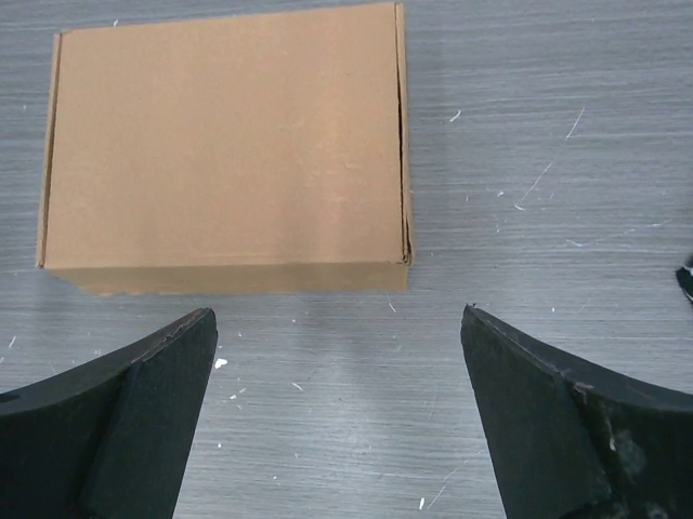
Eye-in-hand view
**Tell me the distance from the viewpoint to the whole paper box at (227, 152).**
11.5 inches

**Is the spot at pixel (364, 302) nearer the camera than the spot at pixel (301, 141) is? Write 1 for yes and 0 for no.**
0

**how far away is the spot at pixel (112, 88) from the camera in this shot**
12.0 inches

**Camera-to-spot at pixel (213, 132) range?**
11.6 inches

